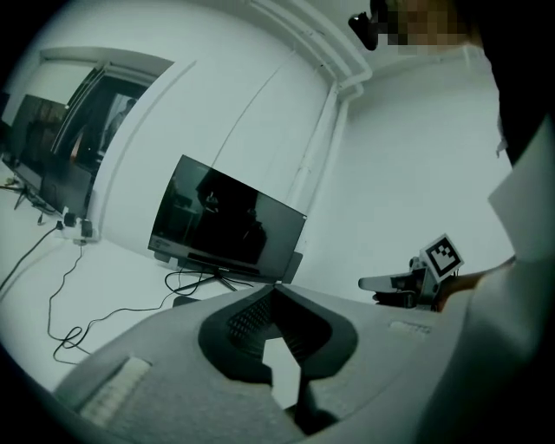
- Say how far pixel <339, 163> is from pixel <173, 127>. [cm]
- They're about 130 centimeters apart.
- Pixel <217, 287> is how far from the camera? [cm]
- Close to 53 centimeters.
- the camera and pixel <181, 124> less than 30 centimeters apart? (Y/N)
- N
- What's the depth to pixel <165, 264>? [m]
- 0.48 meters from the camera.
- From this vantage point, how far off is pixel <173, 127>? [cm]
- Close to 50 centimeters.
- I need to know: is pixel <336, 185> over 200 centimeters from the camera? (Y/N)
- N
